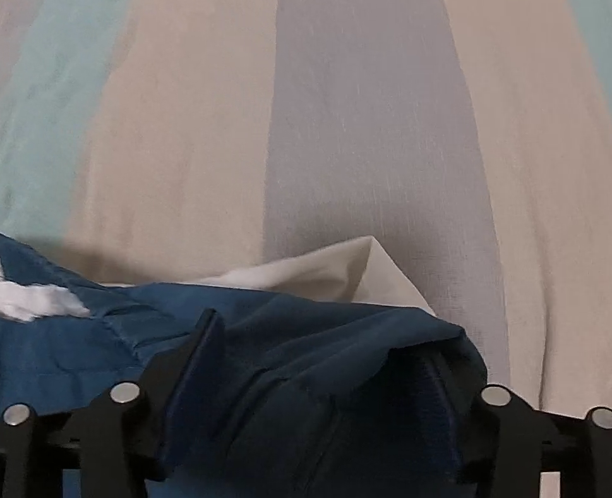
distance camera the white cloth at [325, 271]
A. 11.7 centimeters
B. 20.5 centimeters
B

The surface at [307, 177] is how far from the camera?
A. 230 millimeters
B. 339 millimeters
A

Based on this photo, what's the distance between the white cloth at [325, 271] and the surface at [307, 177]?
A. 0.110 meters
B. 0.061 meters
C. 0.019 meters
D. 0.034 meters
B

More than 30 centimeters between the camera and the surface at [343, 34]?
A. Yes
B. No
B

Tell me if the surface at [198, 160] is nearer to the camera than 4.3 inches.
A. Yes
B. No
B

